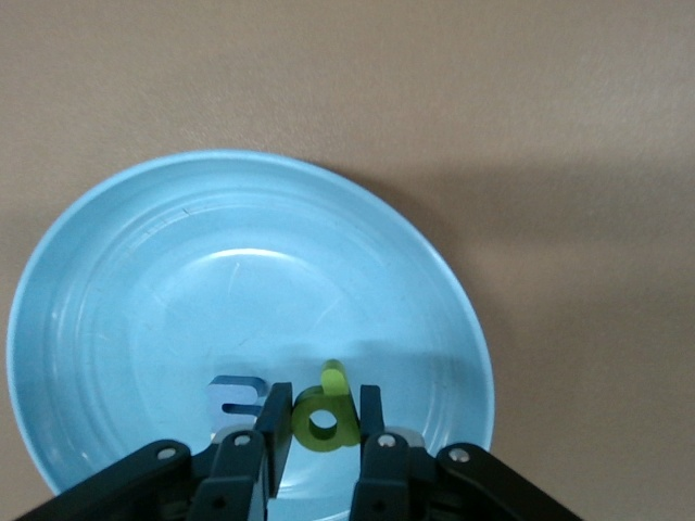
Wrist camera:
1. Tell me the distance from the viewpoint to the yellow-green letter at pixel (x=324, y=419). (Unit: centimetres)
17cm.
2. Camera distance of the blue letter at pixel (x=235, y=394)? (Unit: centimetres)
19cm.
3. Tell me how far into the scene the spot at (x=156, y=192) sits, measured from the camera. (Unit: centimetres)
17cm.
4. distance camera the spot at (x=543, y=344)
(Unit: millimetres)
179mm.
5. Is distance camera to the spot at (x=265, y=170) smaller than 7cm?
No.
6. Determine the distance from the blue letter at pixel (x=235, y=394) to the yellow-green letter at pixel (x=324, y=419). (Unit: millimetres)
43mm.
